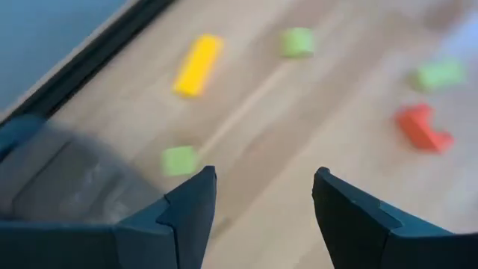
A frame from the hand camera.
which one's closer to the fingertips, the light green block seen at (441, 74) or the red block seen at (430, 140)?
Options: the red block | the light green block
the red block
Should the robot move its gripper left or right to line up with the yellow block seen at (203, 54)?
Options: right | left
left
Assuming the yellow block seen at (203, 54) stays put, should the red block seen at (430, 140) be carried down or up in the picture to reach it?
Options: up | down
up
